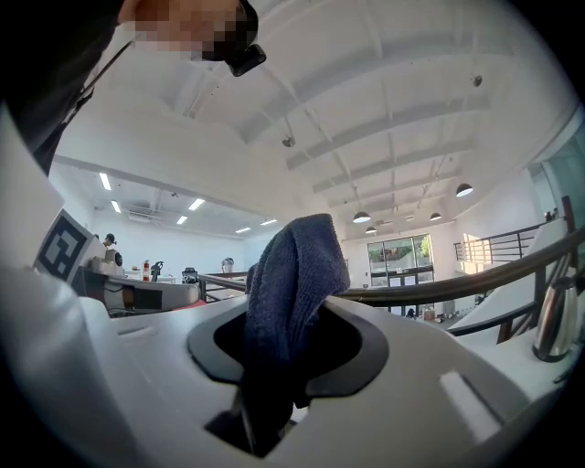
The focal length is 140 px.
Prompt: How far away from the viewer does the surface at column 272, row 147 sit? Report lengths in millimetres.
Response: 2777mm

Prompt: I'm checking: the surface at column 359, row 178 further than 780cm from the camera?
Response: No

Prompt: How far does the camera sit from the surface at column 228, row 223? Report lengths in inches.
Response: 276.8in

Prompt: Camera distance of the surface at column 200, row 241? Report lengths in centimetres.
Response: 636.4cm

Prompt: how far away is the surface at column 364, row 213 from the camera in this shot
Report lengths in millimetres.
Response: 3308mm

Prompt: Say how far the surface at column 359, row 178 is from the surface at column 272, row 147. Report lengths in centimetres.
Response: 256.0cm

